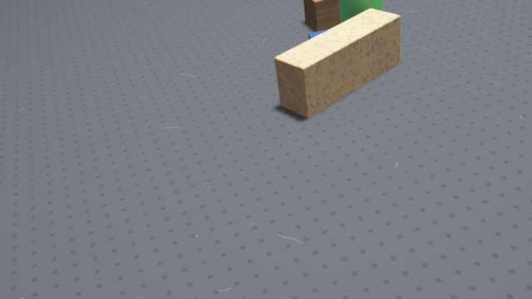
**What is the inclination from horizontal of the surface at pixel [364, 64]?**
90 degrees

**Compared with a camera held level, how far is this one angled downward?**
35 degrees

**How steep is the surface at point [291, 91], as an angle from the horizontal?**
90 degrees

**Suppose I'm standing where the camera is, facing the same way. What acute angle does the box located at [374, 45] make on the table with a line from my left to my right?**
41 degrees

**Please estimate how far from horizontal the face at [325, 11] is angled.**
90 degrees

